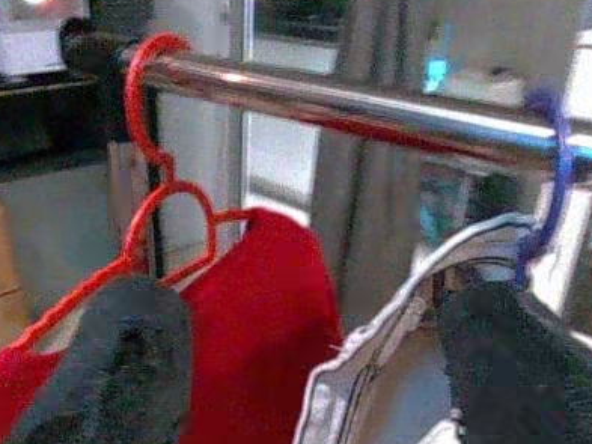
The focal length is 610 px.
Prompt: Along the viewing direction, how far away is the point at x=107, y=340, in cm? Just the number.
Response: 7.6

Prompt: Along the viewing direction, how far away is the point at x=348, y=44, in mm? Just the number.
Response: 1142

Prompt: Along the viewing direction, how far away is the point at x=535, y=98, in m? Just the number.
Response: 0.202

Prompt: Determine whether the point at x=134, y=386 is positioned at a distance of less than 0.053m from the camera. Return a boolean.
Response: False

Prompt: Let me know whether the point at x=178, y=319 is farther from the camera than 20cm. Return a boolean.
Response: False

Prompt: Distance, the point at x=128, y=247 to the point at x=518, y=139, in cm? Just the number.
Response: 18.2

